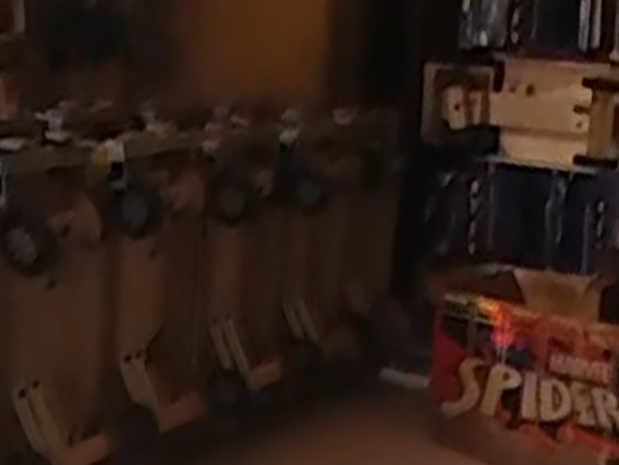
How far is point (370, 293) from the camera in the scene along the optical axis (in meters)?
1.352

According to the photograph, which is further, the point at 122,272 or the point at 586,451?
the point at 586,451

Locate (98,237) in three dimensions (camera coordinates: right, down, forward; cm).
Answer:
(-16.6, 0.4, 93.2)

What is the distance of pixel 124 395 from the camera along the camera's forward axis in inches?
43.40

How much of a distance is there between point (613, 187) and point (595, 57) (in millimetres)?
149

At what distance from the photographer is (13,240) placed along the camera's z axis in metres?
0.866

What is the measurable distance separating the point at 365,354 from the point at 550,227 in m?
0.262

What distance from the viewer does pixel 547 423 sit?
3.769ft

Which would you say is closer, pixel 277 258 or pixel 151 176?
pixel 151 176

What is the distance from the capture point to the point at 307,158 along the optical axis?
1.199 m

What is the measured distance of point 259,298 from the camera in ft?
3.866

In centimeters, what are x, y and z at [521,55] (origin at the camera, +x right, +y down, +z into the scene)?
(24.7, -20.6, 135.7)

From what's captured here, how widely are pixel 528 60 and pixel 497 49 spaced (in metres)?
0.038

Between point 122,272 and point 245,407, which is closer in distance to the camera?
point 122,272

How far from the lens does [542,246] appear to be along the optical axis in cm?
135.6

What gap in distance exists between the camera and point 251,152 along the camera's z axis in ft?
3.767

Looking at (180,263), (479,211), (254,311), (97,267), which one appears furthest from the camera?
(479,211)

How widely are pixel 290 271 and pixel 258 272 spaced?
0.184 ft

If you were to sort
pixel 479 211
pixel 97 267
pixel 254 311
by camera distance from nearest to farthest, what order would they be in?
pixel 97 267, pixel 254 311, pixel 479 211

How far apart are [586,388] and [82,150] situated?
1.731ft

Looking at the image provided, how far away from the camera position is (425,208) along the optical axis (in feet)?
4.571

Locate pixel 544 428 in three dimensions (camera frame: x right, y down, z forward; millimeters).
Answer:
(231, 193, 1150)

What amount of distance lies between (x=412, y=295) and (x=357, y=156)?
0.710 ft
